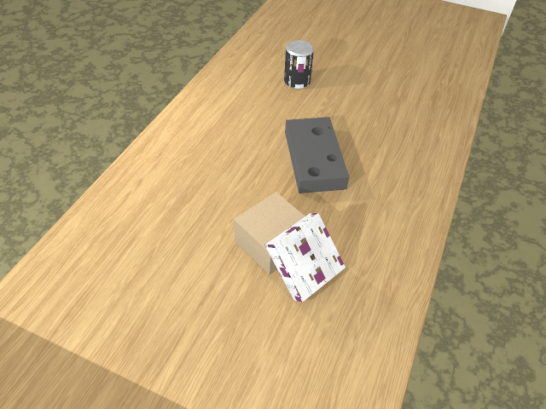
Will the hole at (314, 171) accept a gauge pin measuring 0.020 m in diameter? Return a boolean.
true
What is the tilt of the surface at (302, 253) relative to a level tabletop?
45°
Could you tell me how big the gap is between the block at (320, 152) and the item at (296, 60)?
0.172 m
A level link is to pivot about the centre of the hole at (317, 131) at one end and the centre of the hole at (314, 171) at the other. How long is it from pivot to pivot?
0.138 m
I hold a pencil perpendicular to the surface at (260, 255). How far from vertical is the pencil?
90°
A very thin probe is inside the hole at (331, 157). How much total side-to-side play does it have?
0.024 m
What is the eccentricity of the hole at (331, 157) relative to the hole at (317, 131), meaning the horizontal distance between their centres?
0.095 m
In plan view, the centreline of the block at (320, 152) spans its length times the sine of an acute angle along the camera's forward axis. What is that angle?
82°
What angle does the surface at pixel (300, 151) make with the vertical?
90°
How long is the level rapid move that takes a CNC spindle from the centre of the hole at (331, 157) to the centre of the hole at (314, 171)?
0.063 m
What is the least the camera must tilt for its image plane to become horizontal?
41°
